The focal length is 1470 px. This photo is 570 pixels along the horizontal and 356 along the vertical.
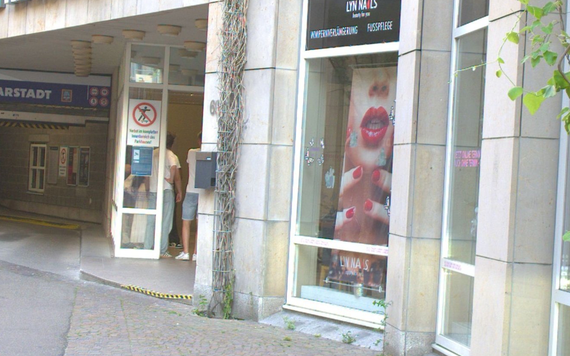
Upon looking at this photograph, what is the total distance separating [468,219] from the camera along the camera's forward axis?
11752 mm

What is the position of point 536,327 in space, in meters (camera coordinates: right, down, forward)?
(1.49, 0.88, 8.76)

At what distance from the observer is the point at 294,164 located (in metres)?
14.5

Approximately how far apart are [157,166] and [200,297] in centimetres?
566

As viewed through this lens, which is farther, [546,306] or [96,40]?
[96,40]

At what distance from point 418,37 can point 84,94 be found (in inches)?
682

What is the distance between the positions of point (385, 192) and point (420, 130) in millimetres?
1680

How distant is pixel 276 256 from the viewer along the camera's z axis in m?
14.5

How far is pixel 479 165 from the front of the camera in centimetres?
1156

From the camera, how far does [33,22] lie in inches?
833

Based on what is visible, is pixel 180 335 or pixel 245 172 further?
pixel 245 172

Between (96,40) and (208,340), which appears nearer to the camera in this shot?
(208,340)

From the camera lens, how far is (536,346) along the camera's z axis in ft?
28.7

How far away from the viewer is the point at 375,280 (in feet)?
44.2

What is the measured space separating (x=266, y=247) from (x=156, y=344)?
7.72 ft

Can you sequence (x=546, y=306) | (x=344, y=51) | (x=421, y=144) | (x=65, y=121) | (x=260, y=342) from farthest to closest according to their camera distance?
1. (x=65, y=121)
2. (x=344, y=51)
3. (x=260, y=342)
4. (x=421, y=144)
5. (x=546, y=306)

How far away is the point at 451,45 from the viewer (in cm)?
1169

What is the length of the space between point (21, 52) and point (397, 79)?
1199cm

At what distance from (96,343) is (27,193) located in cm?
2489

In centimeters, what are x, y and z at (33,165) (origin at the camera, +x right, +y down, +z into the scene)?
(-620, -30, 3621)

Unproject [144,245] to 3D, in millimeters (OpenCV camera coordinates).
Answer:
(-2020, 971, 21129)

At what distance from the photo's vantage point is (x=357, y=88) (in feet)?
53.9

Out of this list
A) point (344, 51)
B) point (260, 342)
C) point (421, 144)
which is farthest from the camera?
point (344, 51)
